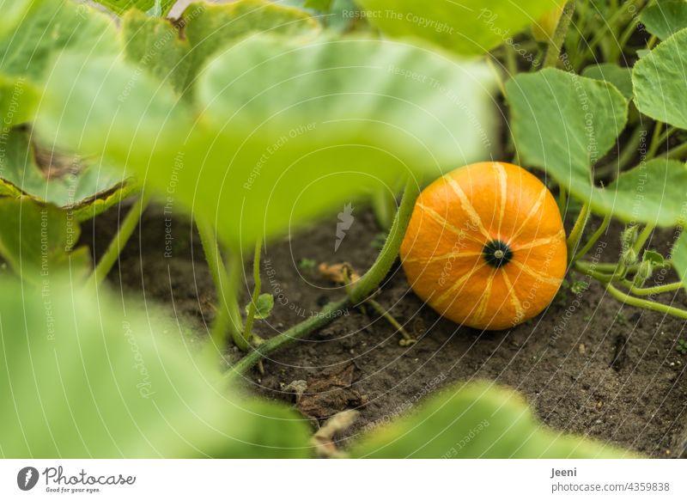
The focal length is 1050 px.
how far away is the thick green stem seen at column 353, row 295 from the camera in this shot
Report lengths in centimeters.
99.2cm.

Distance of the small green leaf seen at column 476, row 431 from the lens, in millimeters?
762mm.

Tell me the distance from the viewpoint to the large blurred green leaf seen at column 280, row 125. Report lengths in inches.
25.1in.

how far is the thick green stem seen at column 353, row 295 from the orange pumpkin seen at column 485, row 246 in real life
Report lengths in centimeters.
13.9cm.

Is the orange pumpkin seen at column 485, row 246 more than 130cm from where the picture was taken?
No.

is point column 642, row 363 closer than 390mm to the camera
No.

